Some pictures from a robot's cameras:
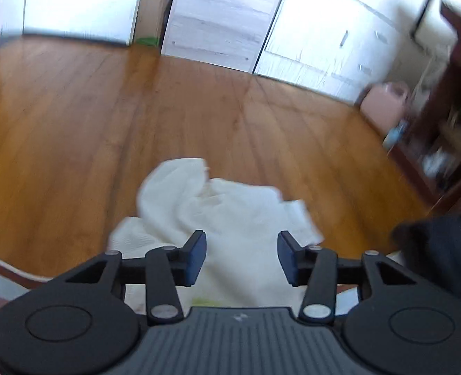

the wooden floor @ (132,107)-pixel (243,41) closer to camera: the wooden floor @ (132,107)
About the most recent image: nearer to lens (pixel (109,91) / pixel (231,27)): pixel (109,91)
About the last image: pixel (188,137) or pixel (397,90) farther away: pixel (397,90)
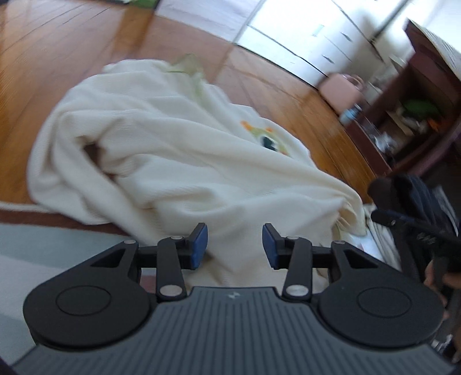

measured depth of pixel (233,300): 0.060 meters
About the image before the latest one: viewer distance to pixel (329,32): 1.021 meters
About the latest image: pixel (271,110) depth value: 0.635 meters
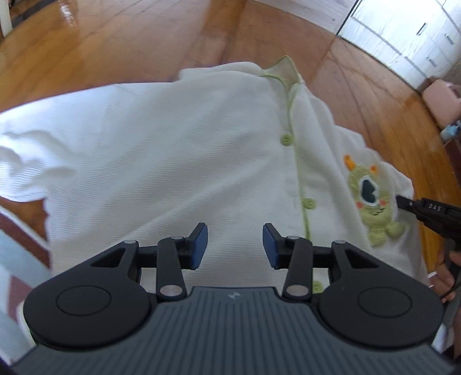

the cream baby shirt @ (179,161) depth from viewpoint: 0.215 meters
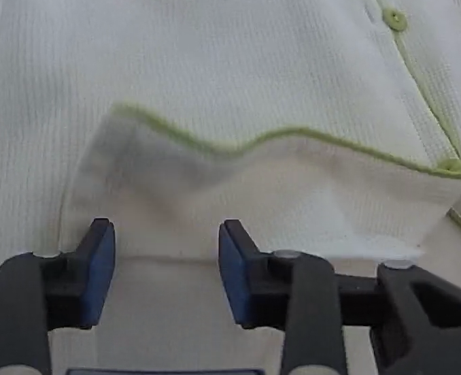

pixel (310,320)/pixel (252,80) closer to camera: pixel (310,320)
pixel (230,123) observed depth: 0.214 meters
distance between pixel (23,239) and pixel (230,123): 0.097 meters
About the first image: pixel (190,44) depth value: 1.037 meters
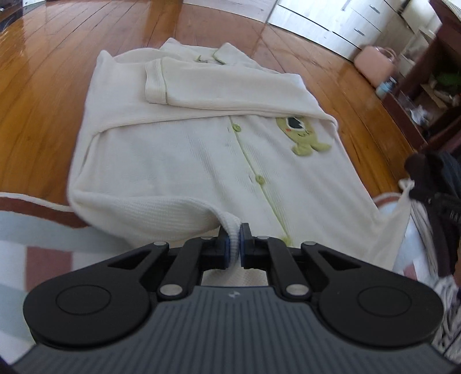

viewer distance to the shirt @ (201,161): 0.301 meters
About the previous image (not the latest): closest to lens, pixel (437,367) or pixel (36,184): pixel (437,367)
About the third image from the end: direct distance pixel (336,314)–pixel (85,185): 0.223 meters
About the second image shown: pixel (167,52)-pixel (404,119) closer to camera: pixel (167,52)
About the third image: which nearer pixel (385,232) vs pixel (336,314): pixel (336,314)
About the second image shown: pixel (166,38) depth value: 0.602 meters
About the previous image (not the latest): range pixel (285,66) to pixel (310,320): 0.175 meters
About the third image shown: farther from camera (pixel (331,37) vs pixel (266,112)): pixel (331,37)
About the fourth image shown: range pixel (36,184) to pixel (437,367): 0.155 meters
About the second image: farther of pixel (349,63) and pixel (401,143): pixel (349,63)
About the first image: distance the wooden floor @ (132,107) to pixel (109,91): 0.148 meters
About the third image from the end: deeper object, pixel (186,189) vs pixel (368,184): pixel (368,184)
